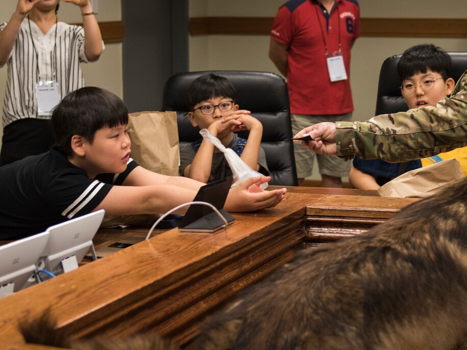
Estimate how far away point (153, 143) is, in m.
3.047
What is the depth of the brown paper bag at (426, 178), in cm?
271.5
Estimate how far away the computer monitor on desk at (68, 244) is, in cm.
187.5
